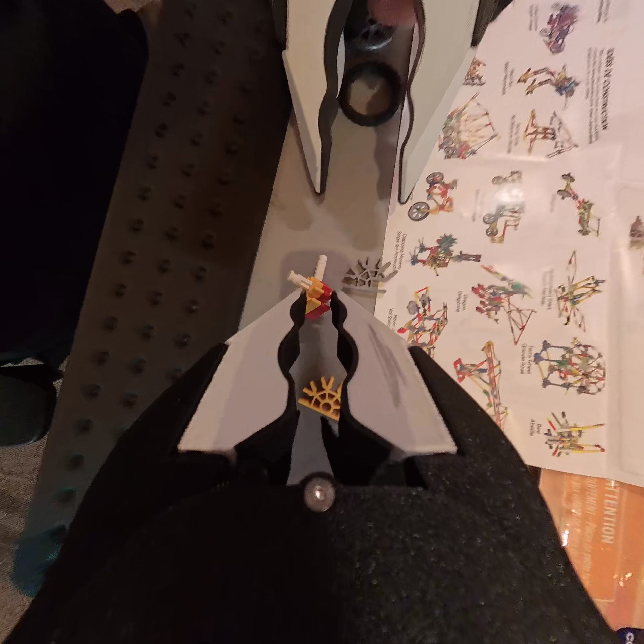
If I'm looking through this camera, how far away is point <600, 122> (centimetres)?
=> That's 18.4 centimetres.
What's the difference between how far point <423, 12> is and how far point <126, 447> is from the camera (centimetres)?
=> 4.6 centimetres farther.
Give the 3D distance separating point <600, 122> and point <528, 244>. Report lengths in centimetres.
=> Just about 10.2 centimetres.
